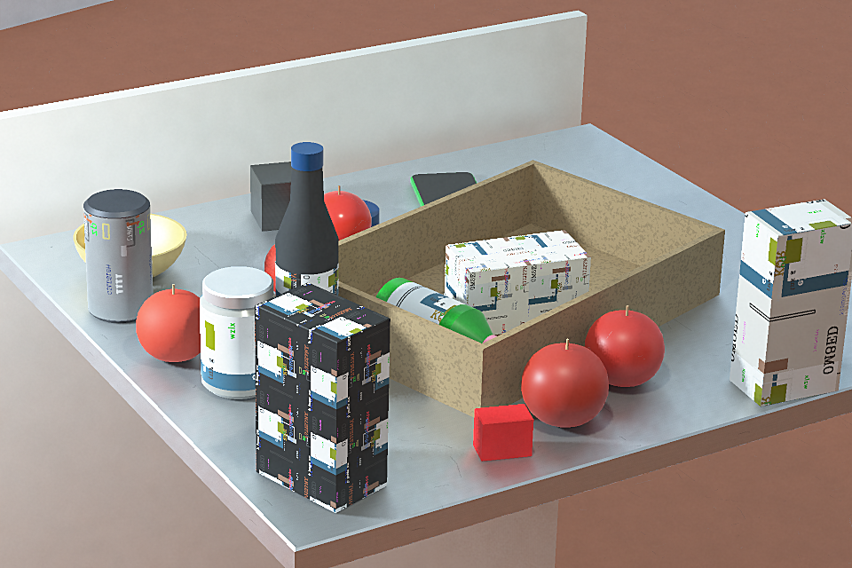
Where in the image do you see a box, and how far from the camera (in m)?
[321, 396], 1.898 m

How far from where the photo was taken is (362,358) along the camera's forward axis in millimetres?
1894

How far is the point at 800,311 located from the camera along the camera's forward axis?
6.878 feet

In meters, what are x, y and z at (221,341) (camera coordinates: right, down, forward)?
(-0.191, 0.053, 2.084)

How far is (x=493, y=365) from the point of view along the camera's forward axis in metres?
2.077

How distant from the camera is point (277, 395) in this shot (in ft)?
6.361

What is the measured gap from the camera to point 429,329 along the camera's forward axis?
2.098 meters

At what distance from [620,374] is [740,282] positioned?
143 millimetres

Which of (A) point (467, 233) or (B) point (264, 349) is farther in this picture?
(A) point (467, 233)

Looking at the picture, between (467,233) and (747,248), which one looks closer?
(747,248)

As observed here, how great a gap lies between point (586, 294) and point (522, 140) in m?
0.582

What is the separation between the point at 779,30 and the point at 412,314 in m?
3.542

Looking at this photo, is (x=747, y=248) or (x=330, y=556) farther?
(x=747, y=248)

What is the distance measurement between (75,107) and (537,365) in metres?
0.672

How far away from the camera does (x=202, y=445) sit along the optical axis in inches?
80.09

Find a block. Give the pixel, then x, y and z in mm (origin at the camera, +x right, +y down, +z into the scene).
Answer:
[503, 432], at (70, 134, 2013)

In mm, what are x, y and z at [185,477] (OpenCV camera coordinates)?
(-292, 234, 2710)

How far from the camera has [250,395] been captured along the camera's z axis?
2.109 meters

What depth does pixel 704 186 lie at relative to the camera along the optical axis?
15.081 ft
